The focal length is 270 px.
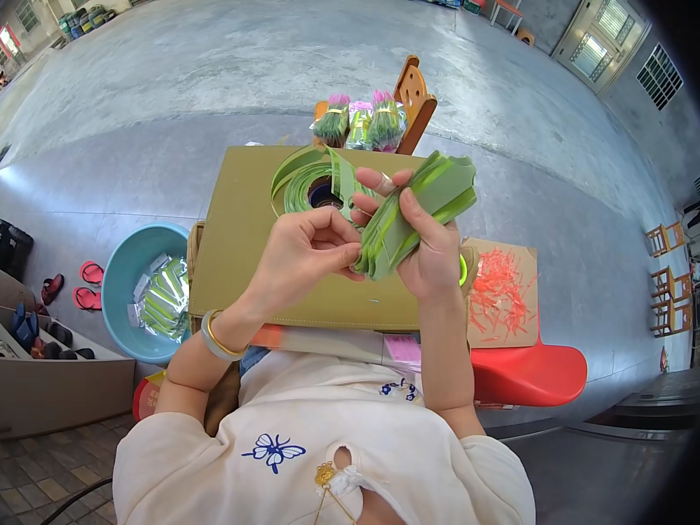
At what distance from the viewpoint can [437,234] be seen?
8.61 inches

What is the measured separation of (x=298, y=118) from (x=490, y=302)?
112.6 cm

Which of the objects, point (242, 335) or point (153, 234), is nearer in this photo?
point (242, 335)

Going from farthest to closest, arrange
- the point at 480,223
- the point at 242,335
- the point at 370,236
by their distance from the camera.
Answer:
the point at 480,223 > the point at 242,335 > the point at 370,236

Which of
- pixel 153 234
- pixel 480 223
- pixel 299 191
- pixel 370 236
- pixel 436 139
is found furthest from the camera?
pixel 436 139

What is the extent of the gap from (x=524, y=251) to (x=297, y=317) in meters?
0.678

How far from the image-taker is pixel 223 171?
1.497ft

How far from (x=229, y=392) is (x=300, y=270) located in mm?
303

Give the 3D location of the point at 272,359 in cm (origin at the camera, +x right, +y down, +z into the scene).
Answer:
(-11.5, 14.9, 37.8)

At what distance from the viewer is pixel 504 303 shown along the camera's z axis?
2.138 feet

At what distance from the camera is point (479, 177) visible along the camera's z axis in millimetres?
1162

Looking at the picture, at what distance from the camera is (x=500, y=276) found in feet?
2.168

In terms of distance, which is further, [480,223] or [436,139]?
[436,139]

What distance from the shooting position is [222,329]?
23.0 cm

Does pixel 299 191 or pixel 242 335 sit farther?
pixel 299 191

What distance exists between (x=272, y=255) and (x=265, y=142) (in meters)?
1.051

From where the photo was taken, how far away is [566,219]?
117.0cm

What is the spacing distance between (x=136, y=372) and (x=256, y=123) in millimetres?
1229

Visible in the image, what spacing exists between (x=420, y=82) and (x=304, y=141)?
645 millimetres

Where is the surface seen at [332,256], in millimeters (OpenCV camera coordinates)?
(-14, -5, 224)

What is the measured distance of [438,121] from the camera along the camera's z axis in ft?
4.184

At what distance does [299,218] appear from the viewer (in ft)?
0.706

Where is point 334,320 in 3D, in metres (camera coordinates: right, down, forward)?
(-0.024, 0.089, 0.410)
